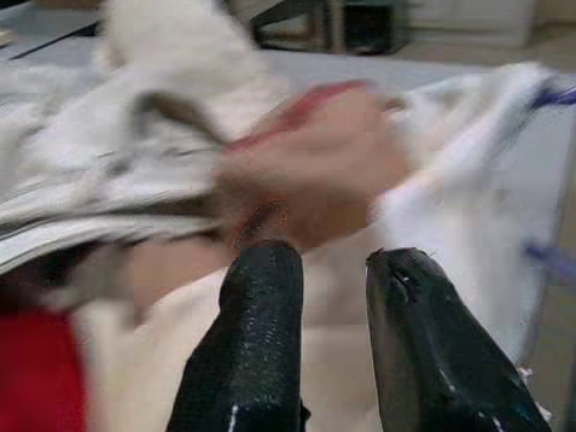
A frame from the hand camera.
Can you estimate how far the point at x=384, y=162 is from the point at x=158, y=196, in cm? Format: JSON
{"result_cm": 10.0}
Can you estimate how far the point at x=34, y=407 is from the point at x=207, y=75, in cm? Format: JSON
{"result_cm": 24.8}
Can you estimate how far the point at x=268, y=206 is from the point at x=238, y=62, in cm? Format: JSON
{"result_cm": 23.5}
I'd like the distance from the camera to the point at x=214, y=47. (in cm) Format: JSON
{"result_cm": 37.7}
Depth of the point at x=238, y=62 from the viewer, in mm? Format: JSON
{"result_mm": 377}
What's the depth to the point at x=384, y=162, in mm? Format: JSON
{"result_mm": 172}
